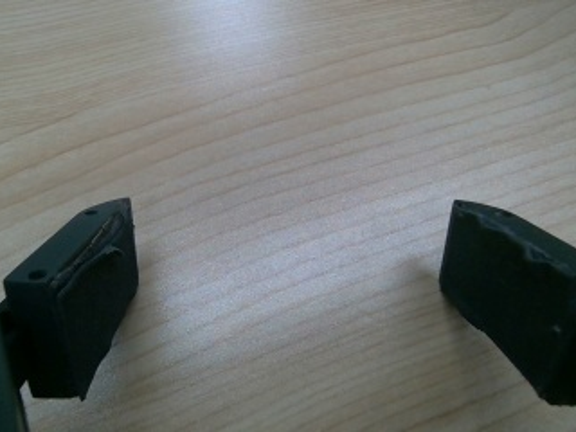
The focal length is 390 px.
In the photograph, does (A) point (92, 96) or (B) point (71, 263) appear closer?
(B) point (71, 263)

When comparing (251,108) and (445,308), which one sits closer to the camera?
(445,308)

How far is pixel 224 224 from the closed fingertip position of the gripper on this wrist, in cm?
1.7

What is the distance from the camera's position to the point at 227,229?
0.351 ft

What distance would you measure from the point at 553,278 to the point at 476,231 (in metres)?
0.018

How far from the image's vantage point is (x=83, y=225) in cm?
6.9

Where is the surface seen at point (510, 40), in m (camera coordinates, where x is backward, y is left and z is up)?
(-0.149, -0.080, 0.064)

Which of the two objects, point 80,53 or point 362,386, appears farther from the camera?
point 80,53

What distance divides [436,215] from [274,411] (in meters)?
0.068

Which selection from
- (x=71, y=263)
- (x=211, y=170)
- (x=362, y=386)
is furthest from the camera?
(x=211, y=170)

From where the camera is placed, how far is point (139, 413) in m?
0.085

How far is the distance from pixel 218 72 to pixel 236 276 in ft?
0.238

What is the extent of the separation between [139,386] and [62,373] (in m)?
0.035

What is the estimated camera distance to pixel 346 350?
0.096 meters

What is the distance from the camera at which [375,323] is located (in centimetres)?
9.9

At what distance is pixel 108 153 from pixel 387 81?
94 mm

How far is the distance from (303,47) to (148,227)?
0.085 meters

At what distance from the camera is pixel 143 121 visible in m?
0.121

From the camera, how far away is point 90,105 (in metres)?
0.122

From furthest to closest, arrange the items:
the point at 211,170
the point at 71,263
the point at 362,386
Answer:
the point at 211,170 → the point at 362,386 → the point at 71,263

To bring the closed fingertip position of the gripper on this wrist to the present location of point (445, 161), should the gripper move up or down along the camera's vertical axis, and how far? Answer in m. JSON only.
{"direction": "up", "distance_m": 0.019}

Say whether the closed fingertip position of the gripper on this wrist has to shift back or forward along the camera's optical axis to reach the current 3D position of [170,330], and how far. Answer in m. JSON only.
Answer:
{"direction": "back", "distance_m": 0.018}

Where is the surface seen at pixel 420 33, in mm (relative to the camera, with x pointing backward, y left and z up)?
(-148, -48, 67)

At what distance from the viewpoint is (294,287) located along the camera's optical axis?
0.333ft

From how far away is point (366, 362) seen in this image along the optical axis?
0.095m

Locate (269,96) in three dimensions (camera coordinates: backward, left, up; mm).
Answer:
(-129, 7, 40)

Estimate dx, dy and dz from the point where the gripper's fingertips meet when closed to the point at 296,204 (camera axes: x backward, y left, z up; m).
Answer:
(0.000, -0.003, 0.005)
